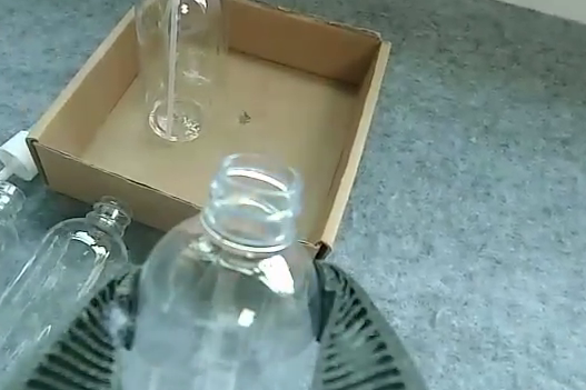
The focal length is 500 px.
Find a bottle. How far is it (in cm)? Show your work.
Location: (178, 9)
Edges: (136, 32), (224, 23)
Span in pixels = sqrt((224 - 136)^2 + (32 - 23)^2) = 88 px
Real span: about 4.3 cm
Distance from the camera = focal length * real span / span in pixels = 500 * 4.3 / 88 = 24.4 cm
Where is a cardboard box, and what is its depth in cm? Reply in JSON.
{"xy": [299, 101], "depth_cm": 32.4}
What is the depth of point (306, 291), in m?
0.112
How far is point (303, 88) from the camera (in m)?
0.330
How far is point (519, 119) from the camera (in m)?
0.333
